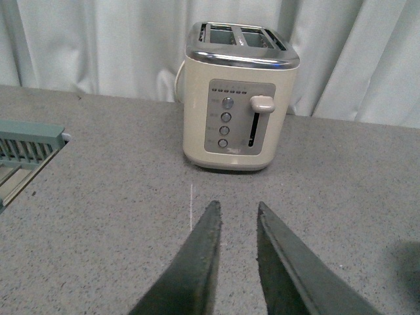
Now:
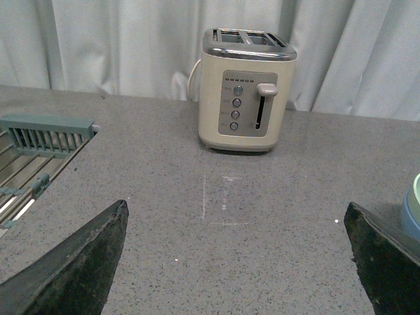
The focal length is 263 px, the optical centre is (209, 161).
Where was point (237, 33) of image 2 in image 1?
[230, 28]
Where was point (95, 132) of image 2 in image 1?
[66, 141]
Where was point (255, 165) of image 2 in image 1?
[247, 188]
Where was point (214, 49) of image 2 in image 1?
[199, 53]
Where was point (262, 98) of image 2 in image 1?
[257, 114]
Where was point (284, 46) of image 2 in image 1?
[284, 48]
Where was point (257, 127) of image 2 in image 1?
[250, 145]
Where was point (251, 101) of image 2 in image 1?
[243, 115]
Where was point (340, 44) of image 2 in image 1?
[347, 44]
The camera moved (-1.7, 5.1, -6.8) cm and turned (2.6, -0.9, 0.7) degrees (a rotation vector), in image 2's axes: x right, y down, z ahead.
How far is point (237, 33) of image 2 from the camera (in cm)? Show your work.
Same point in image 1: (230, 28)
Lens distortion: small
Without the rotation = (230, 28) rotated by (-2.6, 0.9, -0.7) degrees = (232, 42)
Parallax in y = 42 - 33 = 9 px, too small to triangulate
Depth ≈ 55.4 cm
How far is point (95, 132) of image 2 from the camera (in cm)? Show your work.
Same point in image 1: (66, 141)
Lens distortion: small
Without the rotation = (66, 141) rotated by (-2.6, 0.9, -0.7) degrees = (71, 155)
Parallax in x = 71 - 95 = -24 px
Pixels from centre = 71 - 209 = -138 px
Depth = (focal length * move right - pixels from centre * move ahead) / parallax = (263 * (-1.7) - (-138) * (-6.8)) / (-24) = (-447.1 - 938.4) / (-24) = -1385.5 / (-24) = 57.7 cm
